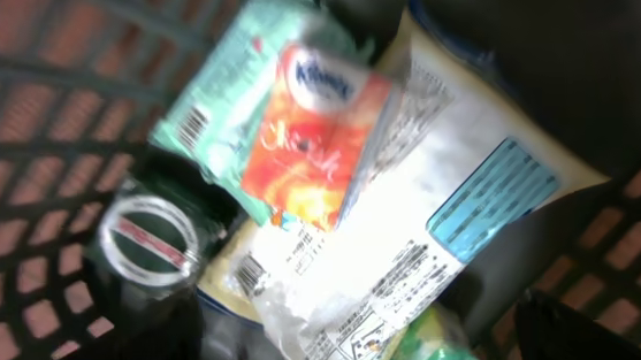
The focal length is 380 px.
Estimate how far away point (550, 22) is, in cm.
20.8
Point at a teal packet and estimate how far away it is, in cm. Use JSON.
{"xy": [206, 131], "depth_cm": 19.9}
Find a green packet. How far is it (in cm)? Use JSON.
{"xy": [434, 359], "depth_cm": 19.9}
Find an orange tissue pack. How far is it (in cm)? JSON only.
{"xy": [334, 102], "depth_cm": 15.4}
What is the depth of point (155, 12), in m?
0.156
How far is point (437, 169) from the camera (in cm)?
17.8
